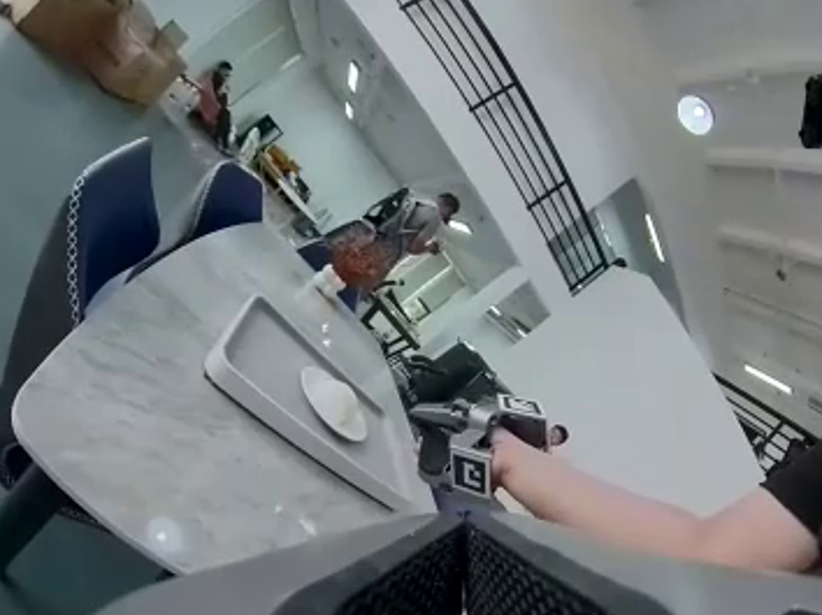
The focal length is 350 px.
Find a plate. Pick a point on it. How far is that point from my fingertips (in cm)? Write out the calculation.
Where the fingertips would meet: pixel (480, 501), depth ≈ 11.0 cm
Plate: pixel (330, 398), depth ≈ 59.7 cm
Forward = object depth - fingertip depth = 59.7 - 11.0 = 48.7 cm
Right of the fingertips ≈ -22.9 cm
Down from the fingertips ≈ 5.0 cm
Distance = √(forward² + right² + down²) = √(48.7² + (-22.9)² + 5.0²) = 54.0 cm
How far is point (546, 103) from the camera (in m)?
4.042
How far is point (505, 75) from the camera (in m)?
3.824
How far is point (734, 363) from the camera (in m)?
5.792
